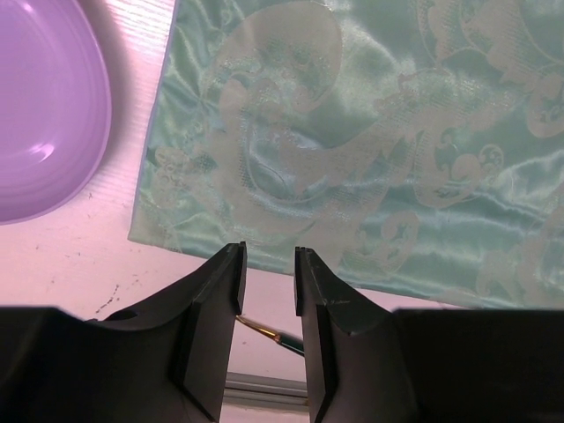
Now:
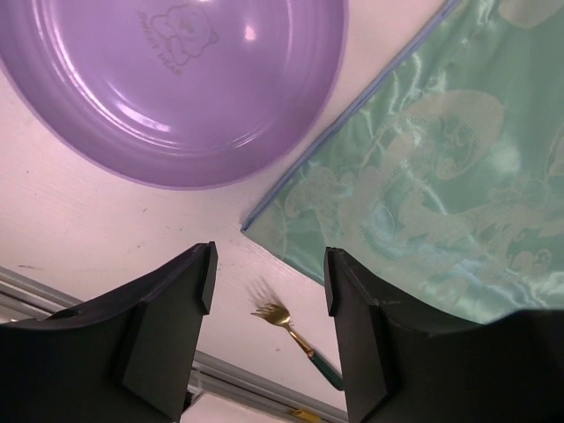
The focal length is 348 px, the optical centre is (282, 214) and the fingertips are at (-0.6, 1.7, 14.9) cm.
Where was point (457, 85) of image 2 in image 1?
[252, 6]
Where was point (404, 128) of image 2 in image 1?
[225, 76]
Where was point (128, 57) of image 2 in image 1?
out of view
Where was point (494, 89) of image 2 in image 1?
out of view
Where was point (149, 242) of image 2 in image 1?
[59, 275]
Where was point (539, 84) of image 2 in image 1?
out of view
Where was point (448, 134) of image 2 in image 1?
[280, 62]
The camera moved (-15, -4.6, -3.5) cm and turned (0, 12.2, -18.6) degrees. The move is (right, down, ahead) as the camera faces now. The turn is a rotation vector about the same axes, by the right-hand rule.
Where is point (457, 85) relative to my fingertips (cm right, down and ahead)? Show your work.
Same point in image 1: (252, 6)
Lens distortion: small
With the camera's turn undone = (252, 6) rotated by (0, -12.2, 18.6) degrees = (247, -9)
Shift in x = 247 - 457 = -210 px
Pixels from centre = 247 - 282 = -35 px
Depth = (focal length * move right - pixels from centre * move ahead) / shift = (348 * (-15) - (-35) * (-3.5)) / (-210) = (-5220 - 122.5) / (-210) = -5342.5 / (-210) = 25.4 cm
Right of the camera ~ 13.0 cm
Down from the camera ~ -9.6 cm
From the fingertips = (right, down, depth) - fingertips = (13.0, -9.6, 25.4) - (-0.6, 1.7, 14.9) = (13.6, -11.3, 10.5) cm
Would closing now pinch that exact spot? no
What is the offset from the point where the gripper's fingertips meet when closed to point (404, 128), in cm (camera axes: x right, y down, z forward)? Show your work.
Same point in image 1: (225, 76)
Lens distortion: small
With the camera's turn undone = (225, 76) rotated by (0, -12.2, 18.6) degrees = (197, 46)
Shift in x = 197 - 404 = -207 px
Pixels from centre = 197 - 282 = -85 px
Depth = (focal length * move right - pixels from centre * move ahead) / shift = (348 * (-15) - (-85) * (-3.5)) / (-207) = (-5220 - 297.5) / (-207) = -5517.5 / (-207) = 26.7 cm
Right of the camera = (x - centre x) * depth / focal length = (404 - 282) * 26.7 / 348 = 9.4 cm
Down from the camera = (y - centre y) * depth / focal length = (128 - 214) * 26.7 / 348 = -6.6 cm
From the fingertips = (right, down, depth) - fingertips = (9.4, -6.6, 26.7) - (-0.6, 1.7, 14.9) = (10.0, -8.3, 11.8) cm
Would closing now pinch that exact spot? no
